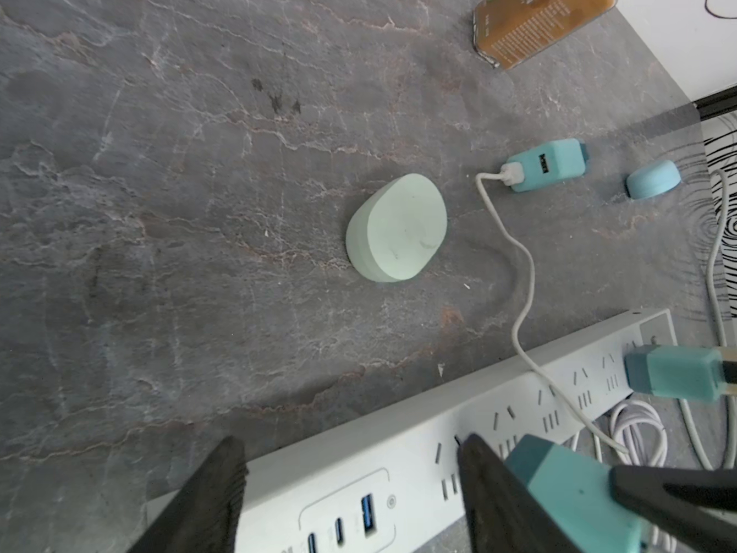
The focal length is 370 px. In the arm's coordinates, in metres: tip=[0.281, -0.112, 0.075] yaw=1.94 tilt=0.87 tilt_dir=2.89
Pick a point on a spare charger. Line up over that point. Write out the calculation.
Spare charger: at (545, 168)
Where the gripper would land: (253, 398)
Gap right in the image ≈ 0.192 m
Gap up in the image ≈ 0.126 m
Image right, in the arm's axes = (cos(yaw), sin(yaw)) = (cos(1.94), sin(1.94)) = (-0.361, 0.933)
Image up, in the arm's axes = (-sin(yaw), cos(yaw)) = (-0.933, -0.361)
Move = gap right × image right + gap up × image up = 0.192 × (-0.361, 0.933) + 0.126 × (-0.933, -0.361) = (-0.187, 0.134) m
New position = tip + move = (0.281, -0.112) + (-0.187, 0.134) = (0.094, 0.022) m
Distance to move = √((-0.187)² + 0.134²) = 0.230 m
Lined up already (within 0.02 m)? 0.230 ≥ 0.02, so no
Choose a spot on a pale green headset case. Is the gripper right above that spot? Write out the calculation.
Pale green headset case: at (396, 226)
Where the gripper would land: (253, 398)
Gap right in the image ≈ 0.057 m
Gap up in the image ≈ 0.070 m
Image right, in the arm's axes = (cos(yaw), sin(yaw)) = (cos(1.94), sin(1.94)) = (-0.361, 0.933)
Image up, in the arm's axes = (-sin(yaw), cos(yaw)) = (-0.933, -0.361)
Move = gap right × image right + gap up × image up = 0.057 × (-0.361, 0.933) + 0.070 × (-0.933, -0.361) = (-0.086, 0.028) m
New position = tip + move = (0.281, -0.112) + (-0.086, 0.028) = (0.195, -0.084) m
Distance to move = √((-0.086)² + 0.028²) = 0.090 m
Lined up (within 0.02 m)? 0.090 ≥ 0.02, so no
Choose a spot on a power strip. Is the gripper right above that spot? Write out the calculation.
Power strip: at (407, 433)
Where the gripper would land: (253, 398)
Gap right in the image ≈ 0.055 m
Gap up in the image ≈ -0.014 m
Image right, in the arm's axes = (cos(yaw), sin(yaw)) = (cos(1.94), sin(1.94)) = (-0.361, 0.933)
Image up, in the arm's axes = (-sin(yaw), cos(yaw)) = (-0.933, -0.361)
Move = gap right × image right + gap up × image up = 0.055 × (-0.361, 0.933) + (-0.014) × (-0.933, -0.361) = (-0.007, 0.056) m
New position = tip + move = (0.281, -0.112) + (-0.007, 0.056) = (0.274, -0.056) m
Distance to move = √((-0.007)² + 0.056²) = 0.056 m
Lined up (within 0.02 m)? 0.056 ≥ 0.02, so no
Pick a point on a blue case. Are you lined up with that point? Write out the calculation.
Blue case: at (654, 181)
Where the gripper would land: (253, 398)
Gap right in the image ≈ 0.411 m
Gap up in the image ≈ 0.161 m
Image right, in the arm's axes = (cos(yaw), sin(yaw)) = (cos(1.94), sin(1.94)) = (-0.361, 0.933)
Image up, in the arm's axes = (-sin(yaw), cos(yaw)) = (-0.933, -0.361)
Move = gap right × image right + gap up × image up = 0.411 × (-0.361, 0.933) + 0.161 × (-0.933, -0.361) = (-0.299, 0.325) m
New position = tip + move = (0.281, -0.112) + (-0.299, 0.325) = (-0.018, 0.213) m
Distance to move = √((-0.299)² + 0.325²) = 0.442 m
Lined up (within 0.02 m)? 0.442 ≥ 0.02, so no
